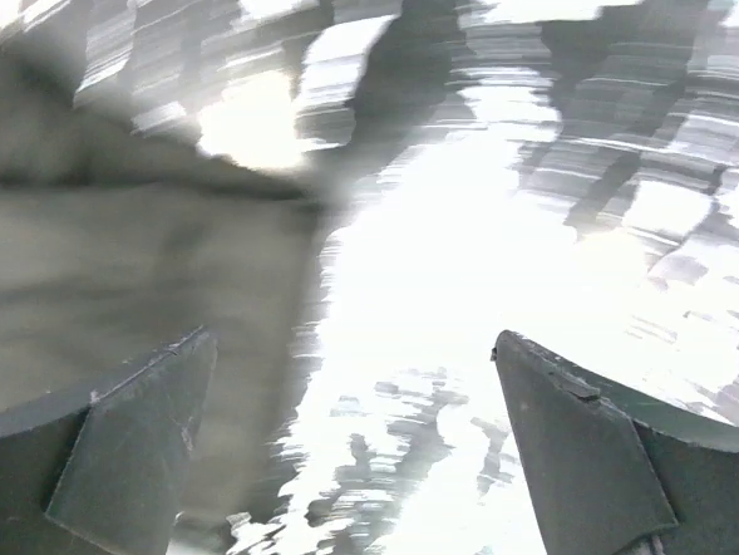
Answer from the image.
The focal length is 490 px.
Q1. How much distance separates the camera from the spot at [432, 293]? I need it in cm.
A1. Approximately 28.6 centimeters.

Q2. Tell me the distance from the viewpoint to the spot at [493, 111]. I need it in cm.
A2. 24.5 centimeters.

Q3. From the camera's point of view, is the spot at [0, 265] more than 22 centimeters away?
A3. yes

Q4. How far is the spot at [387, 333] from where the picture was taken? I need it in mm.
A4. About 297 millimeters from the camera.

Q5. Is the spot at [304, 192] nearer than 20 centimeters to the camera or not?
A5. no

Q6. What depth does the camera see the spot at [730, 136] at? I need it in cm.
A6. Roughly 25.1 centimeters.

